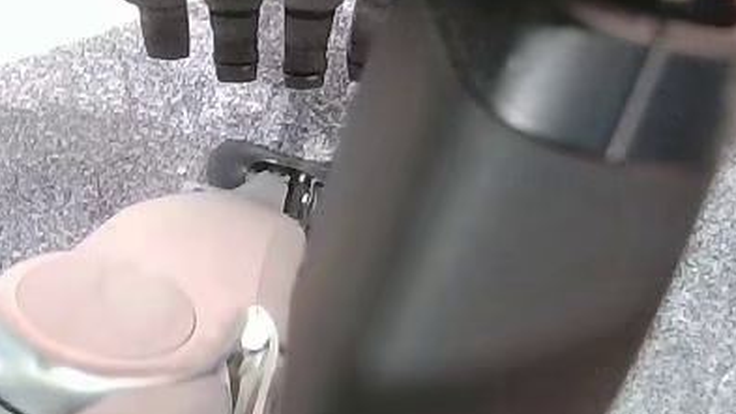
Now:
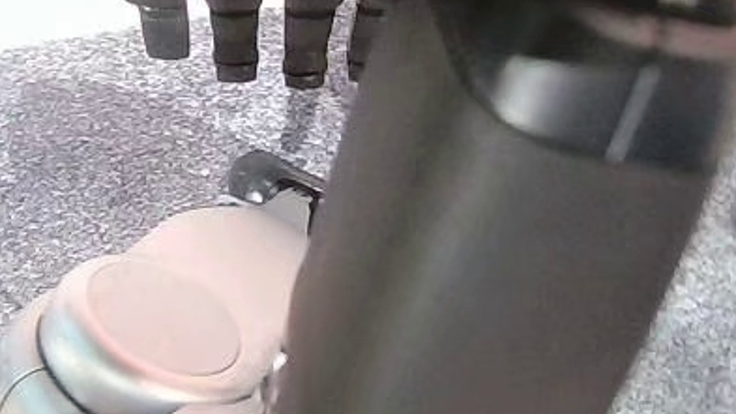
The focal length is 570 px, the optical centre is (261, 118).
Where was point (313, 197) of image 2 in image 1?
[292, 176]
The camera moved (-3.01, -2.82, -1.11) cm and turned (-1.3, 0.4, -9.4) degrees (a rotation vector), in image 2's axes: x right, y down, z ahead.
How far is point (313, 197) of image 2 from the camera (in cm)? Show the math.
In image 1: (292, 176)
Lens distortion: small
Corrected for the turn = (292, 176) rotated by (1.3, -0.4, 9.4) degrees = (279, 167)
Parallax in x = 279 − 313 = -34 px
Pixels from centre = 279 − 261 = 18 px
Depth = (focal length × move right − pixels from centre × move ahead) ÷ parallax = (570 × (-3.01) − 18 × (-1.11)) ÷ (-34) = (-1715.7 − (-19.98)) ÷ (-34) = -1695.72 ÷ (-34) = 49.9 cm
